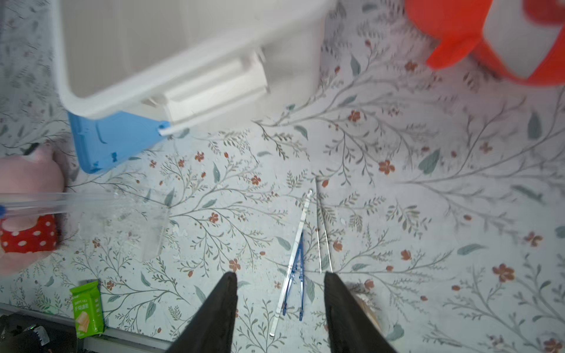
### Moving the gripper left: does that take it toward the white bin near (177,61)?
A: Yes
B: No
A

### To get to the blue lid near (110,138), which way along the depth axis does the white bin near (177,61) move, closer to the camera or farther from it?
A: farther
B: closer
A

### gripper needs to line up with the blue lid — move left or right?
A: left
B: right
A

